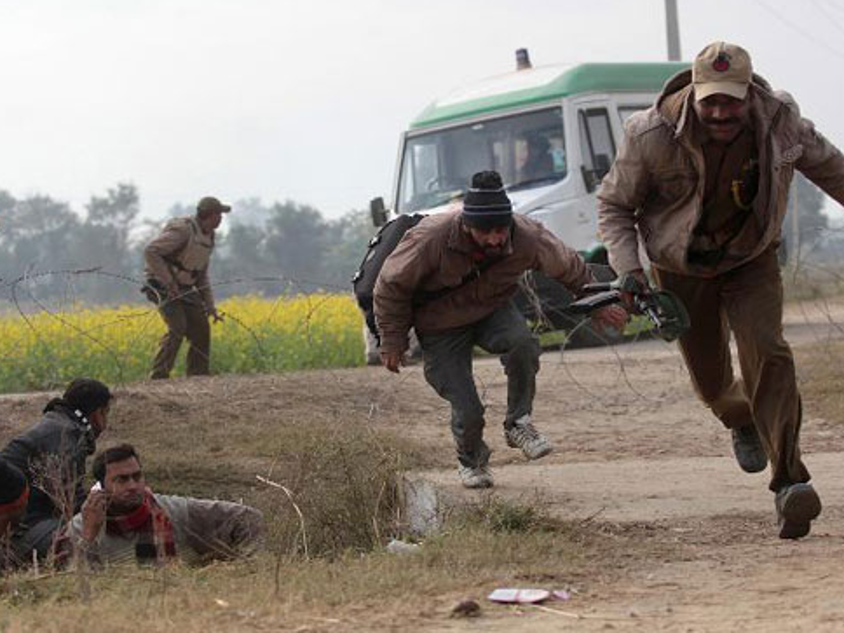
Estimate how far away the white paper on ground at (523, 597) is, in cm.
629.7
